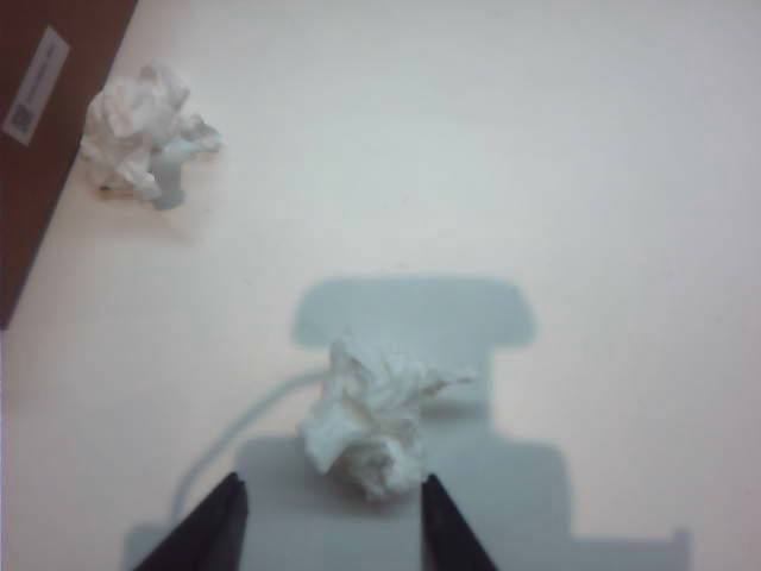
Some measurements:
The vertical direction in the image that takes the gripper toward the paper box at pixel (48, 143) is up.
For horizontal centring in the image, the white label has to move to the right.
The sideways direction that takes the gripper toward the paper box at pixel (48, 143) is left.
